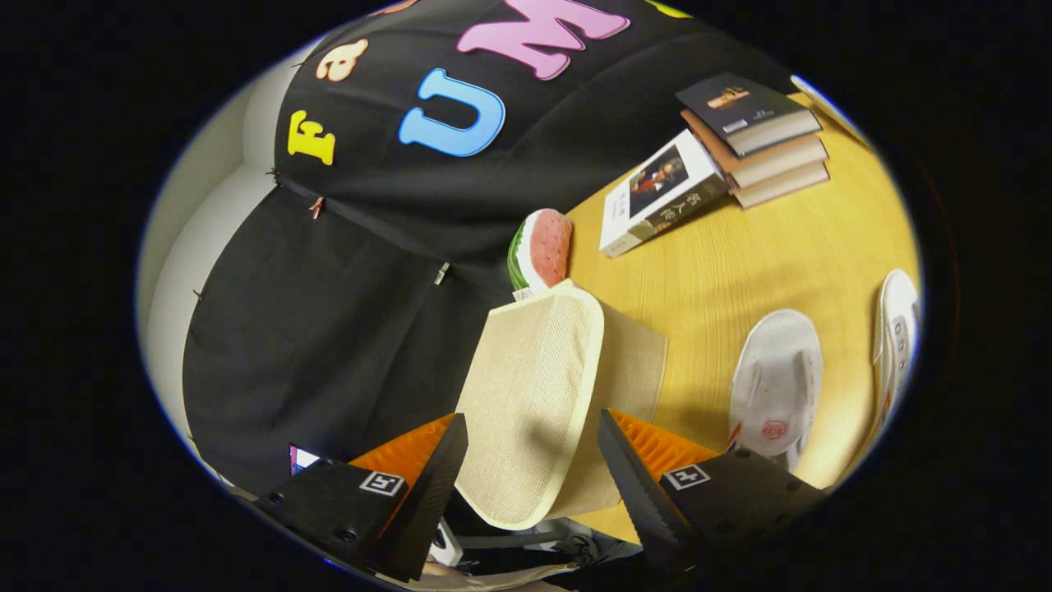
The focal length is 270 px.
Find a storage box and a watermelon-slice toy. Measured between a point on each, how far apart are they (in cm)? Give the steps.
Storage box: at (636, 362), depth ≈ 25.2 cm
Watermelon-slice toy: at (544, 247), depth ≈ 57.8 cm
Difference in the image plane ≈ 22.7 cm
Depth difference = 57.8 − 25.2 = 32.6 cm
Total distance = √(difference in the image plane² + depth difference²) = √(22.7² + 32.6²) = 39.7 cm
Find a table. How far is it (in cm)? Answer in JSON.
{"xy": [722, 262], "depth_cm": 28.0}
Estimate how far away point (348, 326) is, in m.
0.879
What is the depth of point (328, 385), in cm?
76.9
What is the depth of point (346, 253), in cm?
93.3
